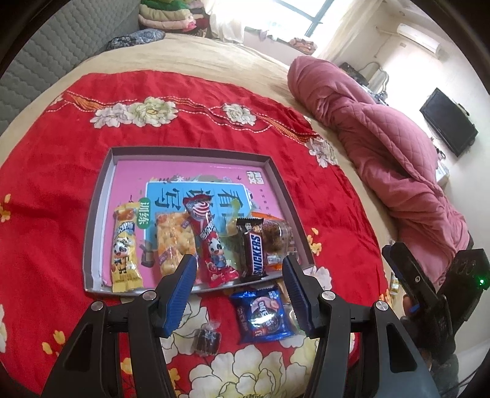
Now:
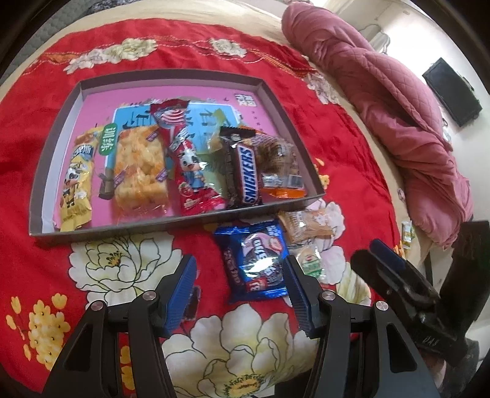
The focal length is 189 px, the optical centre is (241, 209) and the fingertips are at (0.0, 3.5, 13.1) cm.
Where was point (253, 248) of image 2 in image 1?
[258, 307]
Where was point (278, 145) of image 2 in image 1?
[279, 230]
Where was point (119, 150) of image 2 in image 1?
[160, 233]
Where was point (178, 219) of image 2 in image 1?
[207, 290]
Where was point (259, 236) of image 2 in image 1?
[263, 299]
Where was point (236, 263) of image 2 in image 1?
[246, 317]
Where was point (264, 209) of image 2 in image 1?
[267, 280]
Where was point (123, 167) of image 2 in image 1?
[165, 248]
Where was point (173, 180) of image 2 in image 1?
[202, 258]
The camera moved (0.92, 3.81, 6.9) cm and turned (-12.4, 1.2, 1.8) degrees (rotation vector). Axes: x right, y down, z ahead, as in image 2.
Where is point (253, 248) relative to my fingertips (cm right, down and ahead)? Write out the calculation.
Same point in image 1: (258, 307)
Lens distortion: too large to triangulate
Estimated depth ≈ 16.3 cm
Right of the camera = (x - centre x) · depth / focal length = (253 - 241) · 16.3 / 189 = 1.0 cm
Down from the camera = (y - centre y) · depth / focal length = (248 - 209) · 16.3 / 189 = 3.4 cm
Offset = (right, down, depth) - fingertips = (1.0, 3.4, 16.3) - (0.0, 3.5, 13.1) = (1.0, -0.1, 3.2) cm
If I closed now, would that point be between the fingertips? no
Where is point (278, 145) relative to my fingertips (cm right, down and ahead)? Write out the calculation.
Same point in image 1: (279, 230)
Lens distortion: too large to triangulate
Estimated depth ≈ 18.5 cm
Right of the camera ≈ 3.8 cm
Down from the camera ≈ -6.6 cm
Offset = (right, down, depth) - fingertips = (3.8, -6.6, 18.5) - (0.0, 3.5, 13.1) = (3.8, -10.1, 5.4) cm
If I closed now, would that point be between the fingertips? no
